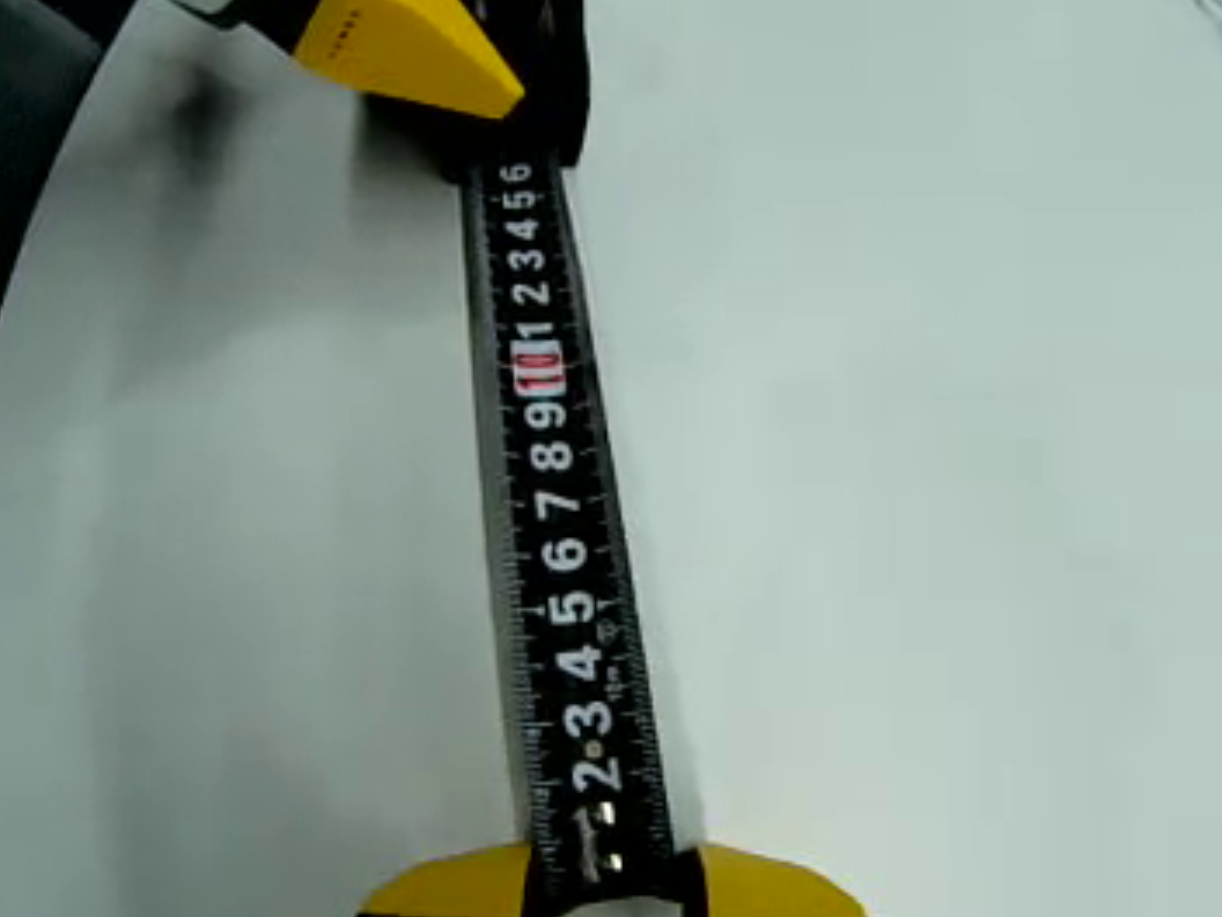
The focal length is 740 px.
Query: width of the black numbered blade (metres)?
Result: 0.022 metres
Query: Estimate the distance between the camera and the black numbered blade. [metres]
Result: 0.118 metres
